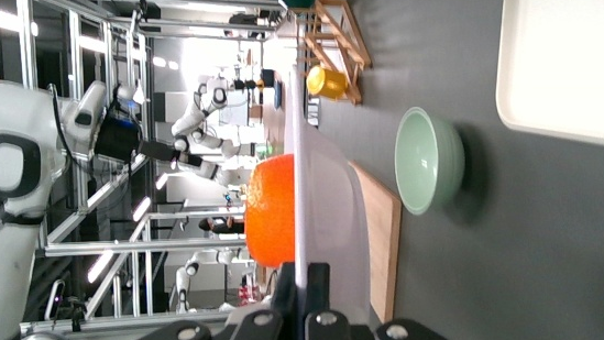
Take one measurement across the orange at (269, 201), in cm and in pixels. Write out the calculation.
Real size: about 5.8 cm
Edges: (269, 157), (269, 266)
Size in pixels = 266 - 157 = 109 px
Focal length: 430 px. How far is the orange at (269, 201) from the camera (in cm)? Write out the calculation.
Depth = focal length * real size / size in pixels = 430 * 5.8 / 109 = 22.9 cm
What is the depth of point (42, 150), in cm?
67.5
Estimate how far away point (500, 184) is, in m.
0.463
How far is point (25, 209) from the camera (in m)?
0.695
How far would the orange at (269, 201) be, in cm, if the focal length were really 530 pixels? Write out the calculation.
Depth = focal length * real size / size in pixels = 530 * 5.8 / 109 = 28.2 cm
